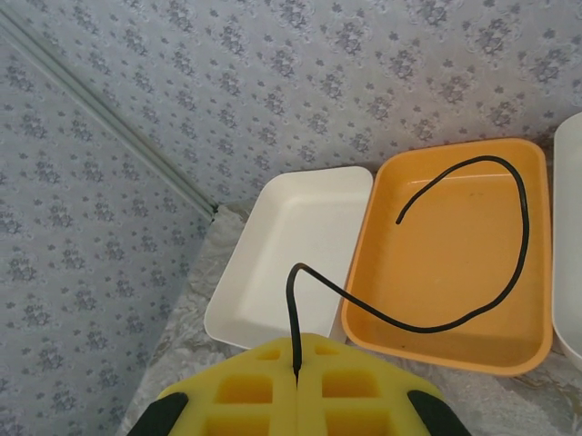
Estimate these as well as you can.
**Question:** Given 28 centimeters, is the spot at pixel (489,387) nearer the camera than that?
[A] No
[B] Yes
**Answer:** A

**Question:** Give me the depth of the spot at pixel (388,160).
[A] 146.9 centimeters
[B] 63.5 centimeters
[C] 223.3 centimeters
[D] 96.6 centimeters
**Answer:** B

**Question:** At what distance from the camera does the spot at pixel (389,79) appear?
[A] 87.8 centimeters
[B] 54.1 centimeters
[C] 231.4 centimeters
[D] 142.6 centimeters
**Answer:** B

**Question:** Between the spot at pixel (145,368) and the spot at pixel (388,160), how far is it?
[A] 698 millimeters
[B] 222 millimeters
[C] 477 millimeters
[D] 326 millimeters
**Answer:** A

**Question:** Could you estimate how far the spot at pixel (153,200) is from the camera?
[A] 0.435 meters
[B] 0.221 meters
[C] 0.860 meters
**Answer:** C

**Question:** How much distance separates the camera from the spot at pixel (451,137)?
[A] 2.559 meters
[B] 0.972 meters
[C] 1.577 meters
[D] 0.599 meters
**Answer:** D

